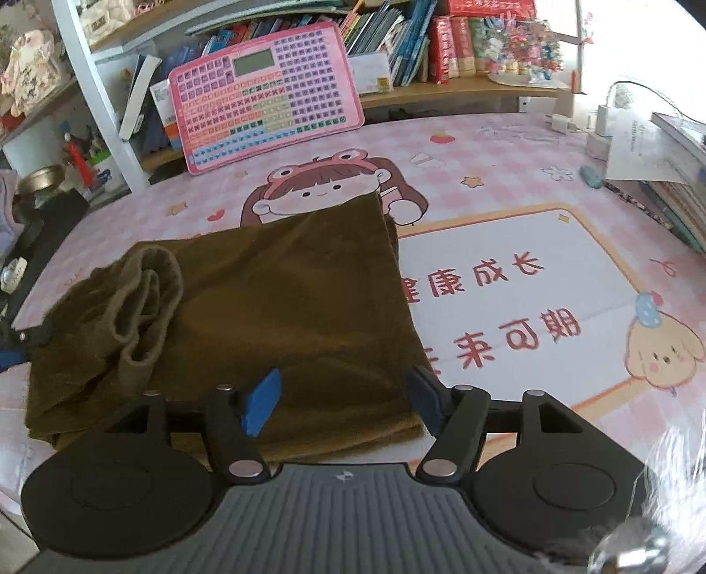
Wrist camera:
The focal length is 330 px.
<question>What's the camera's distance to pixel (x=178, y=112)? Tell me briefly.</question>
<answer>Pixel (x=178, y=112) lies at roughly 463 millimeters from the camera.</answer>
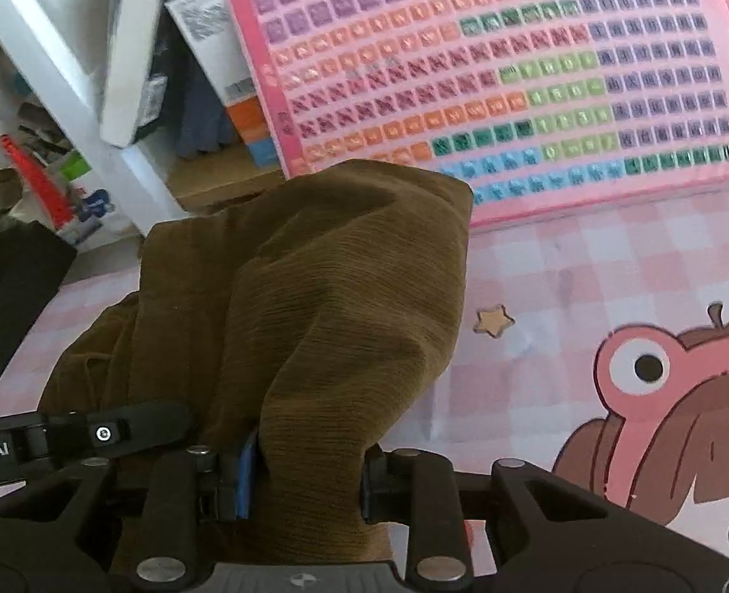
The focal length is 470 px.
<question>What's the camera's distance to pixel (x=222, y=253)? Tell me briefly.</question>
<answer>Pixel (x=222, y=253) lies at roughly 167 millimeters from the camera.</answer>
